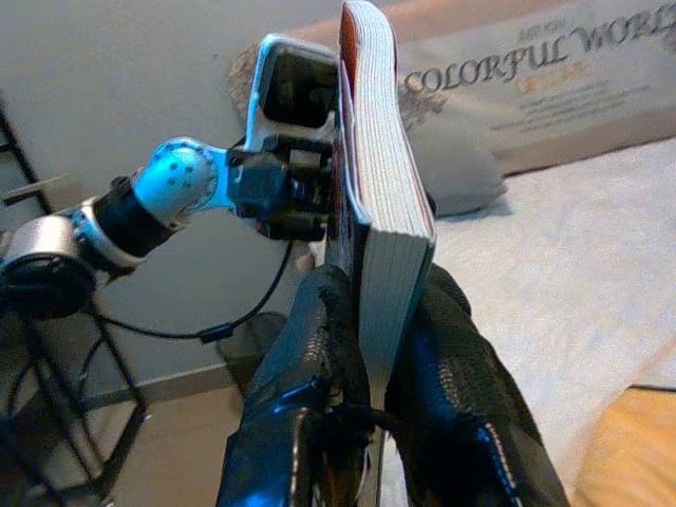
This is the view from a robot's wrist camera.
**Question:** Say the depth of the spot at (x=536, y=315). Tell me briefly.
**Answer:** Around 56.6 cm.

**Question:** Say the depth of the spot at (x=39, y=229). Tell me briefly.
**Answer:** Around 33.2 cm.

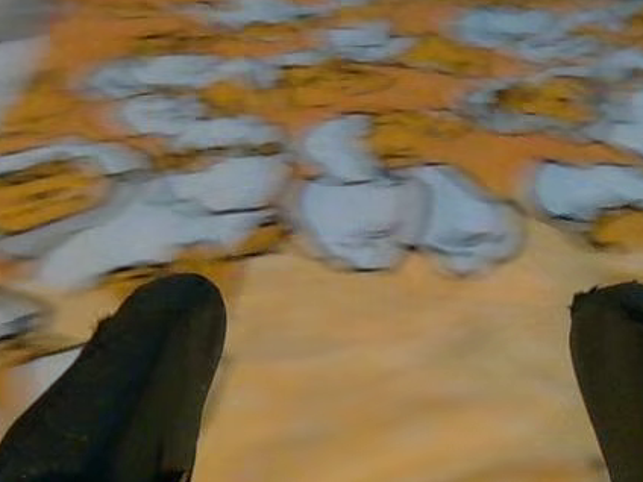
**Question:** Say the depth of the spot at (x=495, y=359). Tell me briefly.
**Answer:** Around 26.9 cm.

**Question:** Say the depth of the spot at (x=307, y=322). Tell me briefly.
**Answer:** Around 37.1 cm.

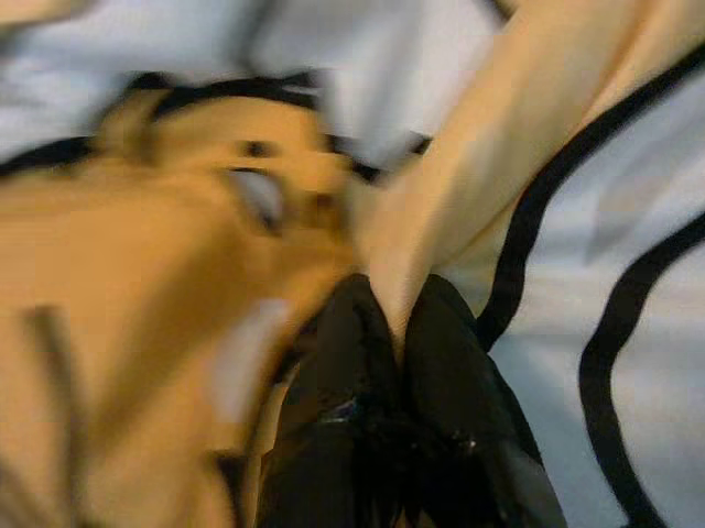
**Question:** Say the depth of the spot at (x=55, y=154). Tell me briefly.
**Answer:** Around 13.1 cm.

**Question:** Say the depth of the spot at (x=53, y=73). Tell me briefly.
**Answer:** Around 13.0 cm.

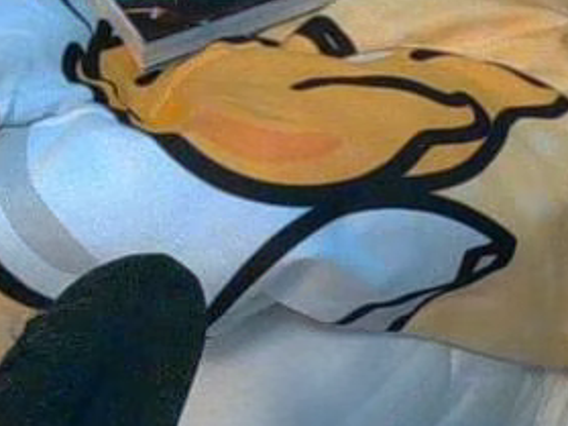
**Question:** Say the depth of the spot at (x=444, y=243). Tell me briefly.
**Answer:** Around 23.5 cm.

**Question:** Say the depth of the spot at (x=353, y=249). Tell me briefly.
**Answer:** Around 22.3 cm.

